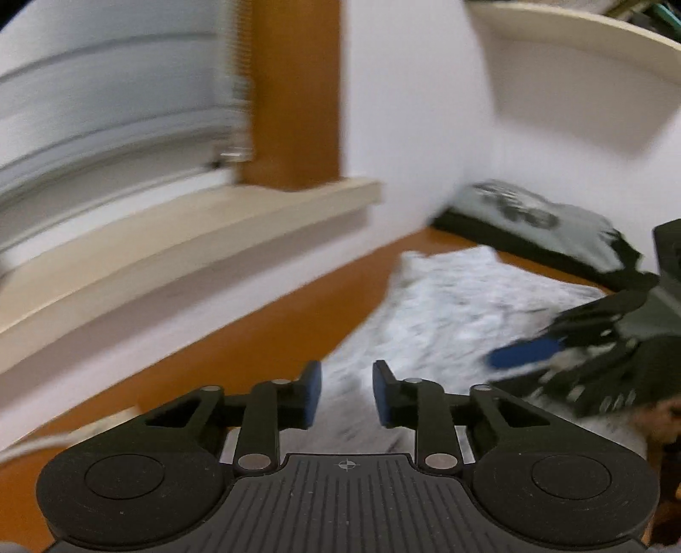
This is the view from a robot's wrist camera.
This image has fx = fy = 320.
### What is the depth value of the point at (251, 331)?
11.7 inches.

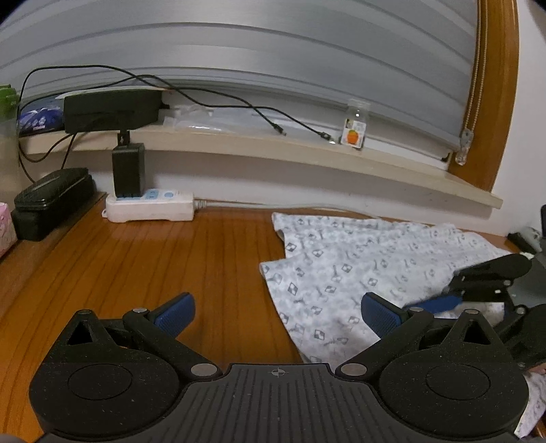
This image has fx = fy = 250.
### What is the depth value of the point at (195, 44)?
12.6 inches.

